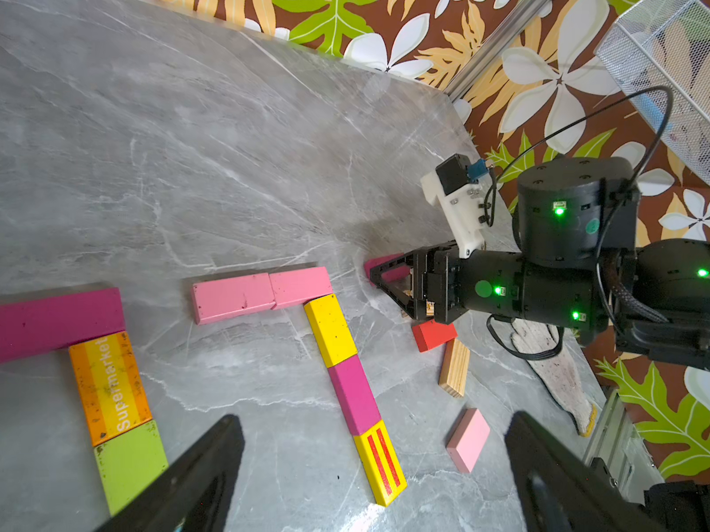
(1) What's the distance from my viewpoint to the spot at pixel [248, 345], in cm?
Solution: It's about 25.9 centimeters away.
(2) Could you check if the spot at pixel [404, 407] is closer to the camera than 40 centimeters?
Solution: Yes
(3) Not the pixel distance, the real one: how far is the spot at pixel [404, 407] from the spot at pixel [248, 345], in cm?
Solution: Estimated: 17.2 centimeters.
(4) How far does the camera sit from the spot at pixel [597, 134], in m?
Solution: 0.547 meters or so.
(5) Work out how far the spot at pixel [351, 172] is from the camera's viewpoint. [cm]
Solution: 41.1 centimeters.
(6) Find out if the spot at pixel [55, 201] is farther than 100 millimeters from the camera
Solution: Yes
